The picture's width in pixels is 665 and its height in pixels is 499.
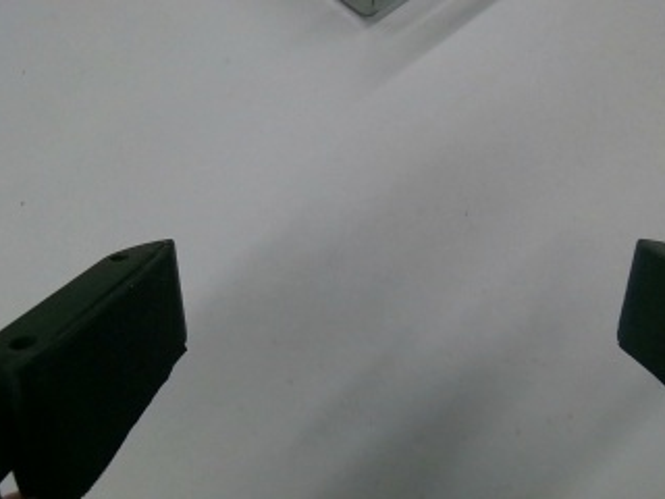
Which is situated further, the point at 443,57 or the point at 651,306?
the point at 443,57

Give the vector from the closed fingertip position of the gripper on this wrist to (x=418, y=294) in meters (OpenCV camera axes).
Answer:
(0.010, 0.007, 0.033)

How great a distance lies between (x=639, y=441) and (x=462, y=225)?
81 mm

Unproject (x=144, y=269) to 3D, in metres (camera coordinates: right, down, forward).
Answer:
(-0.032, 0.003, 0.081)

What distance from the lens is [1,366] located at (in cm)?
5.9

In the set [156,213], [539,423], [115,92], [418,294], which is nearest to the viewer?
[539,423]

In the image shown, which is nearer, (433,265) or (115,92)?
(433,265)

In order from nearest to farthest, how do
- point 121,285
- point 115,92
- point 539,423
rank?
1. point 121,285
2. point 539,423
3. point 115,92

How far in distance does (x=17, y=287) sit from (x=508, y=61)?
0.206 metres

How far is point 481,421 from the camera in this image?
12.7 centimetres

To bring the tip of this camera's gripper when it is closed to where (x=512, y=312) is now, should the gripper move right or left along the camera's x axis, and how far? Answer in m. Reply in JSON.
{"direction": "right", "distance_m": 0.038}

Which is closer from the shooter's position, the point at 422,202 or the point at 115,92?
the point at 422,202

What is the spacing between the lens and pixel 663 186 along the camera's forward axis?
14.3cm

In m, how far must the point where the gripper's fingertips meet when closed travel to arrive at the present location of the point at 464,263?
0.042

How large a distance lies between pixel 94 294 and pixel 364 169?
4.41 inches

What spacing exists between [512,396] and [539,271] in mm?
40

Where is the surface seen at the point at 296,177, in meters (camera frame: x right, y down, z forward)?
(-0.013, -0.027, 0.171)

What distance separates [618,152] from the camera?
0.495ft

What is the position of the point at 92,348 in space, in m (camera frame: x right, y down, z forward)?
(-0.035, 0.014, 0.069)

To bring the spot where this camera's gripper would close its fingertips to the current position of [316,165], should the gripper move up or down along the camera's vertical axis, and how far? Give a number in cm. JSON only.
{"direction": "up", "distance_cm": 3.9}

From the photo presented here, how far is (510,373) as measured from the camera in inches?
5.15

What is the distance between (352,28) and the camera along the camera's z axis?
0.196m

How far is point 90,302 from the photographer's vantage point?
0.233 feet

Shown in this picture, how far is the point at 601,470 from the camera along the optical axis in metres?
0.117

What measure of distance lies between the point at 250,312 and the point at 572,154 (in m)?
0.125

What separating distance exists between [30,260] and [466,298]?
16.1 centimetres

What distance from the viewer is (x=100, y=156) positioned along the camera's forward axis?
0.193 m
